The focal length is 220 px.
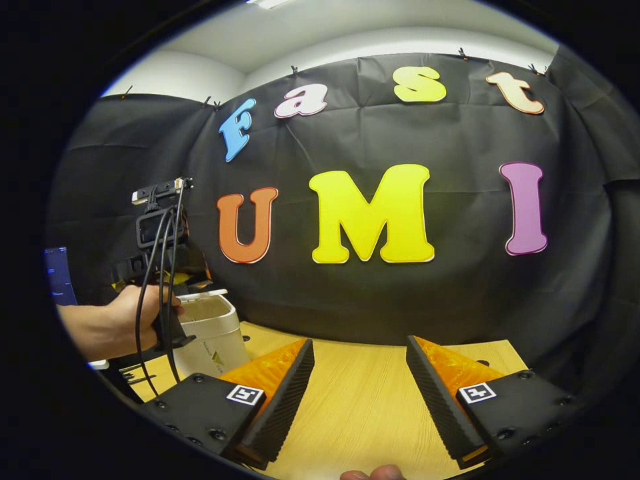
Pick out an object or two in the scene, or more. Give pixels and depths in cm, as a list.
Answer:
- bin (213, 333): 36.0 cm

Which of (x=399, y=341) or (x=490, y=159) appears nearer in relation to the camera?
(x=490, y=159)

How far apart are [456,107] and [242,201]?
2.756 feet

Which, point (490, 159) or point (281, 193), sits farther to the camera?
point (281, 193)

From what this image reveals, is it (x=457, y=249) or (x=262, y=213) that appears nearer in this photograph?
(x=457, y=249)

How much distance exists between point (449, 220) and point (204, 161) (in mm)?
1073

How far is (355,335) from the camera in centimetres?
65.1

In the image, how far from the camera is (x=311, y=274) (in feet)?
2.156

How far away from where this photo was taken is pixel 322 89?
0.651 m

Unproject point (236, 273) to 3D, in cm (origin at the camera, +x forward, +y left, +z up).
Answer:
(78.2, 33.1, -14.0)

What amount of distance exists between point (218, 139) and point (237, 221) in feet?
1.671

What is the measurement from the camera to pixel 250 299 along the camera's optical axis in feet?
2.511

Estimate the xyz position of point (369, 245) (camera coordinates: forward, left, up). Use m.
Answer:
(0.573, -0.134, -0.018)

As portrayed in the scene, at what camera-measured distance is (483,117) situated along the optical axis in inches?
16.44

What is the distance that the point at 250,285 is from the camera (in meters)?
0.755

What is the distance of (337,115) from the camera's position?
24.55 inches

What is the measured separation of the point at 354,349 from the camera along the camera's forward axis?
63.4 centimetres

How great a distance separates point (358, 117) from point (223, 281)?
2.810 ft
